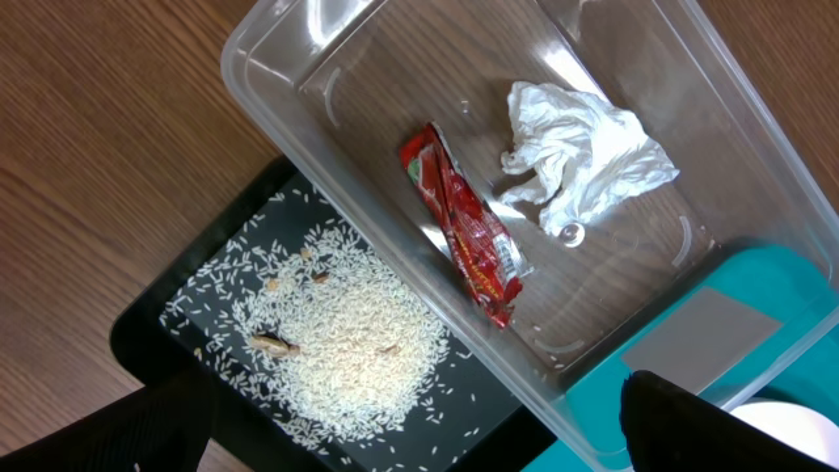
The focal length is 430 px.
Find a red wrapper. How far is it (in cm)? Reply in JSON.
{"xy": [488, 257], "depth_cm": 29.0}
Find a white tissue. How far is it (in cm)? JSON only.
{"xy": [590, 151], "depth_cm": 24.6}
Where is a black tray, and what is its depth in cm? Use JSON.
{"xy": [155, 342], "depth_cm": 30.1}
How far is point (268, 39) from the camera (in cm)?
19.5
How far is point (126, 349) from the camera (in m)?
0.277
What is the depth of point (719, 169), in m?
0.288
